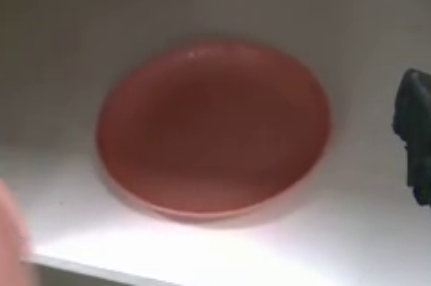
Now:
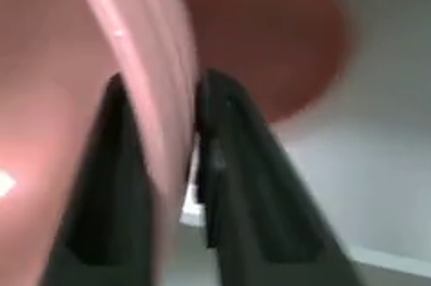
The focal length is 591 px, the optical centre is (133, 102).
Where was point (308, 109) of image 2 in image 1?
[293, 183]
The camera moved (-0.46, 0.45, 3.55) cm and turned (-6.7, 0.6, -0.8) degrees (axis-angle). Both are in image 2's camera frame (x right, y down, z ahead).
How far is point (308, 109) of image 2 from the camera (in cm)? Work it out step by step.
In image 1: (293, 183)
Lens distortion: small
With the camera's turn undone = (293, 183) rotated by (6.7, -0.6, 0.8) degrees = (284, 115)
Parallax in x = 284 - 308 = -24 px
Pixels from centre = 284 - 133 = 151 px
Depth = (focal length * move right - pixels from centre * move ahead) / parallax = (591 * (-0.46) - 151 * 3.55) / (-24) = (-271.86 - 536.05) / (-24) = -807.91 / (-24) = 33.7 cm
